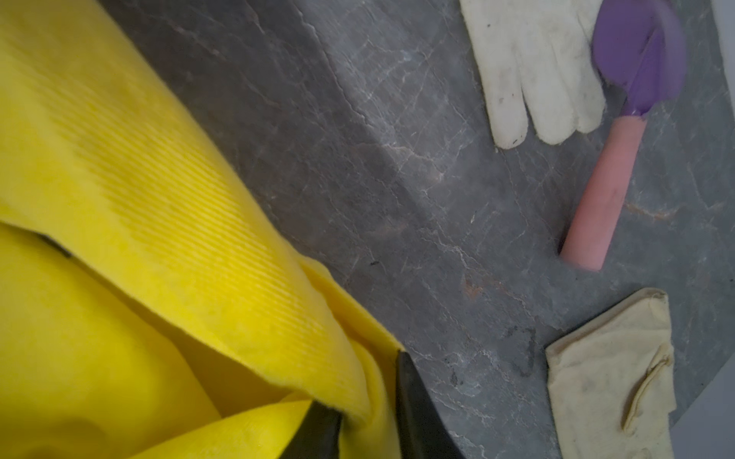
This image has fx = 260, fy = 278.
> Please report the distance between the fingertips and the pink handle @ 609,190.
0.199 metres from the fingertips.
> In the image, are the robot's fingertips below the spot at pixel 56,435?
No.
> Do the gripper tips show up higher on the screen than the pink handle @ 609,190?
No.
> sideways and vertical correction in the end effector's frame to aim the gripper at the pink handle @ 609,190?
Shift 0.165 metres to the right and 0.027 metres up.
